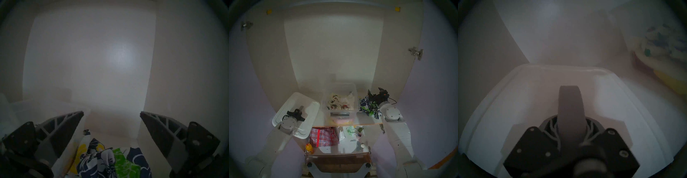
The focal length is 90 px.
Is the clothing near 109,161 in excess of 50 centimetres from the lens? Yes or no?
No.
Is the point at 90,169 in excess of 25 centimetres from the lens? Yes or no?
No.
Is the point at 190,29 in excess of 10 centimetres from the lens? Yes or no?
Yes.
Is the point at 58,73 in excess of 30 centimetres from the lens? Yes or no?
Yes.
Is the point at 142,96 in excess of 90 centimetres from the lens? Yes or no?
No.
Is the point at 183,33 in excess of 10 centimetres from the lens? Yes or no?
Yes.
